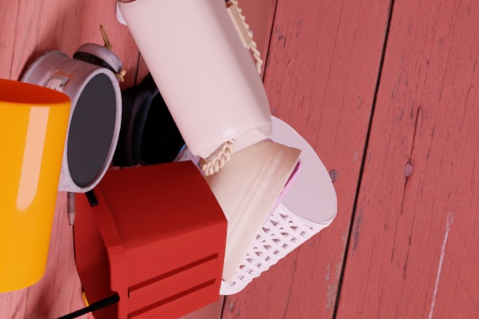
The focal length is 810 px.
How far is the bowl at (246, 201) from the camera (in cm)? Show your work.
Endpoints: (294, 148), (221, 279)
True size ≈ 15.3 cm
Apparent size = √((294 − 221)² + (279 − 148)²) = 150 px
Distance = focal length × true size / apparent size = 810 × 15.3 / 150 = 82.6 cm
